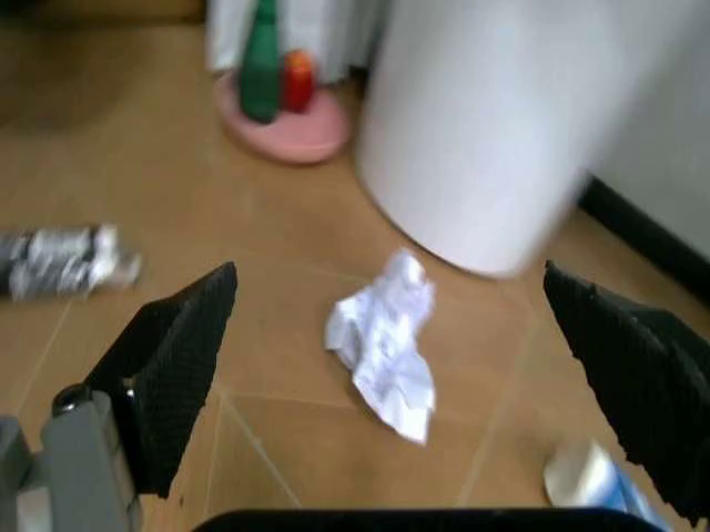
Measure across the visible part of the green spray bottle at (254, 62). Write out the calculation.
Physical size: about 5.7 cm
Opposite edges: (241, 62), (280, 62)
Size in pixels = 280 - 241 = 39 px
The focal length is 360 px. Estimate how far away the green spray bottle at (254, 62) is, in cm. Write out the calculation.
Depth = focal length * physical size / size in pixels = 360 * 5.7 / 39 = 52.6 cm
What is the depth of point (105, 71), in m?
0.506
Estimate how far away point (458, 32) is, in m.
0.417
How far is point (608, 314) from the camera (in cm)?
9.1
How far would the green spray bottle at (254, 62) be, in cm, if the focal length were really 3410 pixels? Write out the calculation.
Depth = focal length * physical size / size in pixels = 3410 * 5.7 / 39 = 498.4 cm
